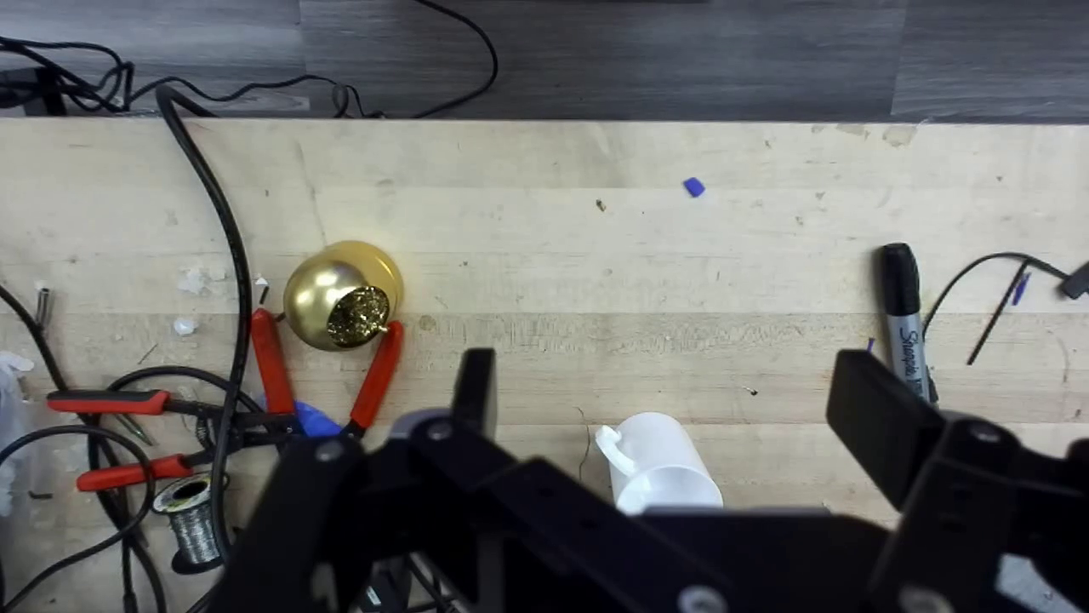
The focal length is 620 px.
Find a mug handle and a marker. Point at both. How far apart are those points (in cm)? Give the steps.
Mug handle: pixel (607, 437), depth ≈ 43.0 cm
Marker: pixel (897, 260), depth ≈ 44.0 cm
Offset in the image plane ≈ 24.0 cm
Depth offset = 44.0 − 43.0 = 1.0 cm
Straight-line distance = √(offset in the image plane² + depth offset²) = √(24.0² + 1.0²) = 24.0 cm
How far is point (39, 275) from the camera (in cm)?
44.6
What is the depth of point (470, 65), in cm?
132.2
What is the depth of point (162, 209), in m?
0.434
